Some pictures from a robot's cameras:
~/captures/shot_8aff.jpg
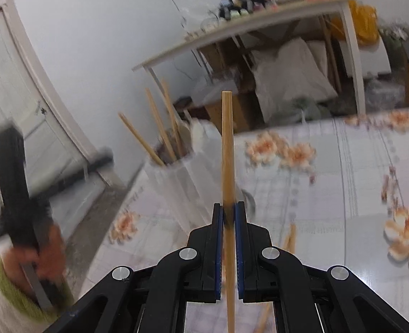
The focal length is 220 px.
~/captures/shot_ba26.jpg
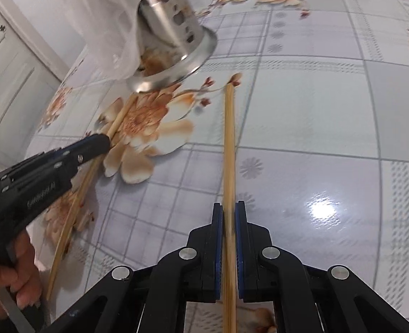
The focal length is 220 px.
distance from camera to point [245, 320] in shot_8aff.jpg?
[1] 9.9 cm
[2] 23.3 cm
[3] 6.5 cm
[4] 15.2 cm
2
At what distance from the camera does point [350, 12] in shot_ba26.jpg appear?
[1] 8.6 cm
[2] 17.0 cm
2
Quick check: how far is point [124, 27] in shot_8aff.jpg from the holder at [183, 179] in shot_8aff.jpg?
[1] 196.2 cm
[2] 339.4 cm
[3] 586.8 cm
1
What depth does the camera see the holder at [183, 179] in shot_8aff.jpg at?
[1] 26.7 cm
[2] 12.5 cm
1
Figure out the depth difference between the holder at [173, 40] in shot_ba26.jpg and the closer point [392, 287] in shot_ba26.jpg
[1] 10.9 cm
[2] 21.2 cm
1
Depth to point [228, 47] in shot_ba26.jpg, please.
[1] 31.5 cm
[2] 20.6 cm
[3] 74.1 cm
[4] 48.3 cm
2
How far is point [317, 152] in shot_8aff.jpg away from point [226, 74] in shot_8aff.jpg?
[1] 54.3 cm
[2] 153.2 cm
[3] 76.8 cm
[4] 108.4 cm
4
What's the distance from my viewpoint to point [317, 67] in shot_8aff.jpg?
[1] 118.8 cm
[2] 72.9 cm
1
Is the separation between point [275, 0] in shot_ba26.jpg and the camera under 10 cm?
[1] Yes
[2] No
2
